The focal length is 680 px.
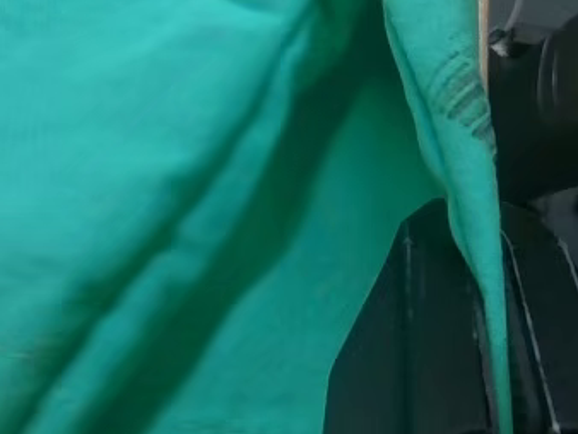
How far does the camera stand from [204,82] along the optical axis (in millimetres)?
98

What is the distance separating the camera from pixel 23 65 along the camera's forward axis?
0.357 feet

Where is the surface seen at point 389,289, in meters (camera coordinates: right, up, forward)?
(0.011, -0.008, 0.072)

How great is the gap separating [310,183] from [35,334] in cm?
4.4

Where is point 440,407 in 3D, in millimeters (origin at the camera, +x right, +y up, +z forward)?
(14, -17, 60)

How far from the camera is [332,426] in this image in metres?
0.063

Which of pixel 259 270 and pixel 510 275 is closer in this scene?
pixel 510 275

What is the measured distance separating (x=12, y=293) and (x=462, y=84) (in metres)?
0.059

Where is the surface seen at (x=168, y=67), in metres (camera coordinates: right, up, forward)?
(-0.017, 0.022, 0.100)

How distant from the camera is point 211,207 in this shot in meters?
0.099

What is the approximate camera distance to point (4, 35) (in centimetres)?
11.2

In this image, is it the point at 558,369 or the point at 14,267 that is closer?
the point at 558,369

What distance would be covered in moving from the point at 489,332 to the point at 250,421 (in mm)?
42

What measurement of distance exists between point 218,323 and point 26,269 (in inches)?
1.04

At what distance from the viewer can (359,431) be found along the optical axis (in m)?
0.062

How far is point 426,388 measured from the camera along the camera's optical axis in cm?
6.1

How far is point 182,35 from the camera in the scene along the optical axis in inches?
4.02

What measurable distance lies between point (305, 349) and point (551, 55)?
31.2 centimetres

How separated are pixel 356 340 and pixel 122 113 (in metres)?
0.050

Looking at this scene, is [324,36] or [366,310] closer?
[366,310]

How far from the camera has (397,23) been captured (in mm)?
78
